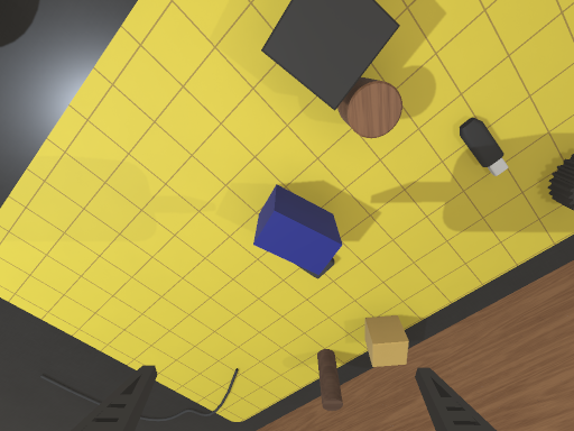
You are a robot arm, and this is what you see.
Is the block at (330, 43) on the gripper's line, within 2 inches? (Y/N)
N
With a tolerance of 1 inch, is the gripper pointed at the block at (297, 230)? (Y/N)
Y
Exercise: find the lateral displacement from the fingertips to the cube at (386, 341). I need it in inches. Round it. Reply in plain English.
The off-center distance of the cube at (386, 341) from the gripper centerline is 4 inches to the right.
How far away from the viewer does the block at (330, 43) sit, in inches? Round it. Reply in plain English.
The camera sees the block at (330, 43) at a depth of 6 inches.
